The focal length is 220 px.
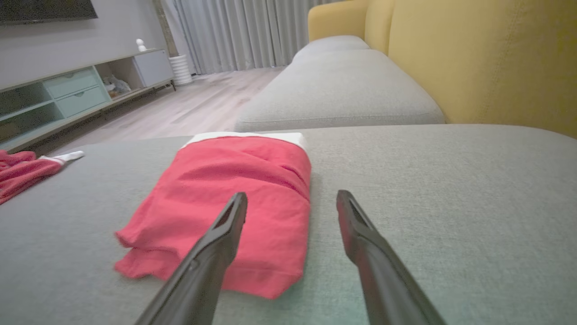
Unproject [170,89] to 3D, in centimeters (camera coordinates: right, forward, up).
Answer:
(-160.5, 296.6, 123.6)

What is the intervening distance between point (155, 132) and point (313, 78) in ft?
4.601

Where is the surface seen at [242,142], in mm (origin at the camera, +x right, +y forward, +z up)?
(-48, 227, 39)

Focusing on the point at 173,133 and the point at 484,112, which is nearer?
the point at 484,112

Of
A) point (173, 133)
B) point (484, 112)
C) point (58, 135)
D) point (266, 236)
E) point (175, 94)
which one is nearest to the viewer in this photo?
point (266, 236)

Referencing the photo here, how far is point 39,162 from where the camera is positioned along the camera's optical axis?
0.369 metres

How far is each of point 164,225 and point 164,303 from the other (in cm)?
13.3

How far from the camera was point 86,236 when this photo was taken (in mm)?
233

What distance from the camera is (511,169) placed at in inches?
9.56

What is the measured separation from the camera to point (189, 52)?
3.534m

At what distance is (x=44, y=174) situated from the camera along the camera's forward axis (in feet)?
1.212

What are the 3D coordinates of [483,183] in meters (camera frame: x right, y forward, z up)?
(0.203, 0.226, -0.003)

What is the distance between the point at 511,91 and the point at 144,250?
0.648m

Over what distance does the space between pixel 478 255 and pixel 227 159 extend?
21.7 cm

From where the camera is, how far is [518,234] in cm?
17.4

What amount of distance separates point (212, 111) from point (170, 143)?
161.4 cm

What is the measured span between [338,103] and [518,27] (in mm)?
357

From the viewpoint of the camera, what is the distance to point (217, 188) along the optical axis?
189 millimetres

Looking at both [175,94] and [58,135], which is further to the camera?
[175,94]

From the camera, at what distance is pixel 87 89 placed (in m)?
1.809

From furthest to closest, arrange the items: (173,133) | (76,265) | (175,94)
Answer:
(175,94)
(173,133)
(76,265)

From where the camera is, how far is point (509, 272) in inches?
5.97
